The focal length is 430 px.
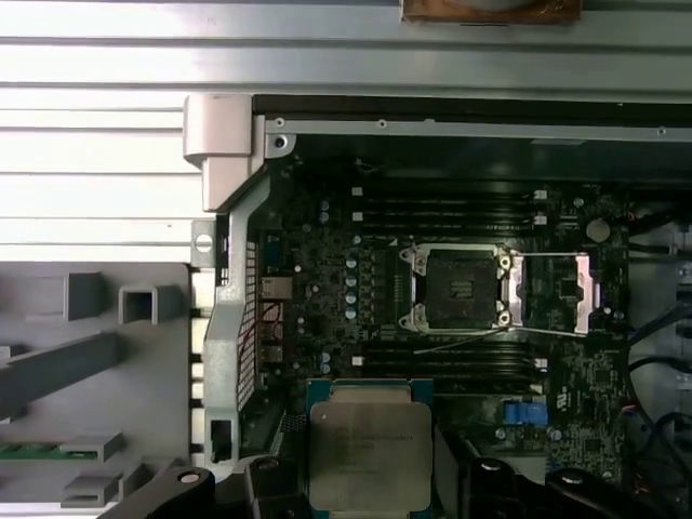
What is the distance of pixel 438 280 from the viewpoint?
0.35m

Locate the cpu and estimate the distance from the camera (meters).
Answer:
(370,440), 0.148 meters

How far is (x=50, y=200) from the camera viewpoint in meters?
0.38

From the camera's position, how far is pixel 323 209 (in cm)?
34.9

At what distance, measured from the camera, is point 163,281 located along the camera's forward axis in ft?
1.22

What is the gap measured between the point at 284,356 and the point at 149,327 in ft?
0.41

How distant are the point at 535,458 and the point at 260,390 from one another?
0.777ft

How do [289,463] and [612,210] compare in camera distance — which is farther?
[612,210]

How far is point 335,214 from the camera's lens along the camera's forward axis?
1.162 ft

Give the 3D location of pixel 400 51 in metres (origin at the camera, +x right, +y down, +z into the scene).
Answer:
(0.051, -0.190, 0.381)

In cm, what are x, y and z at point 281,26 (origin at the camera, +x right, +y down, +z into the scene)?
(-5.6, -21.2, 38.0)

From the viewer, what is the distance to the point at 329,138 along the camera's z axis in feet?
0.72

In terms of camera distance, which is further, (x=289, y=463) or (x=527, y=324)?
(x=527, y=324)

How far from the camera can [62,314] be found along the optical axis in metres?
0.35

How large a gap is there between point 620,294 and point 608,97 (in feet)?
0.58

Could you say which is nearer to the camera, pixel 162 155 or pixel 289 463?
pixel 289 463

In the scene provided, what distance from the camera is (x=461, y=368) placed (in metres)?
0.35

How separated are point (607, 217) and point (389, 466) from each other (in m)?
0.31
